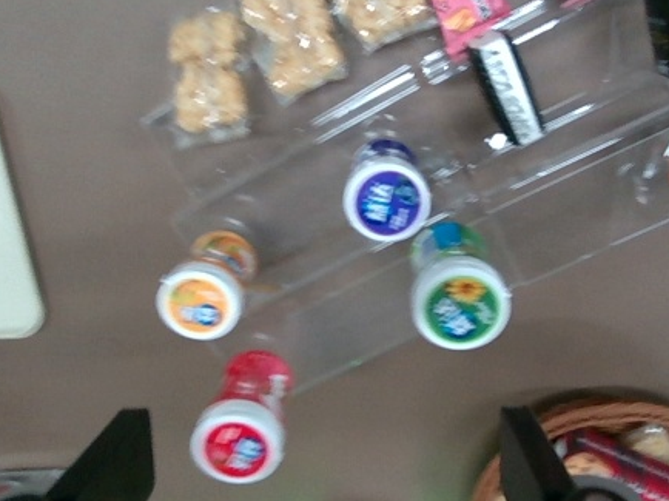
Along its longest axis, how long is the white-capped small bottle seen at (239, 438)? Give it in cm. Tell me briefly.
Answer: About 9 centimeters, I think.
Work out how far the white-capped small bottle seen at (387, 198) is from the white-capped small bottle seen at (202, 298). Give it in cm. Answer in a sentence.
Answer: I'd say 15 centimeters.
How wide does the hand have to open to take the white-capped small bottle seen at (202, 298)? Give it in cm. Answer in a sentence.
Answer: I'd put it at 5 centimeters.
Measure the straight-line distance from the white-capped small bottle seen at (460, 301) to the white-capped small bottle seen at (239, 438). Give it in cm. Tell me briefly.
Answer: About 17 centimeters, straight-line.
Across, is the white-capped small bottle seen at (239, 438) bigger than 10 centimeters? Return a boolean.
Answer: False
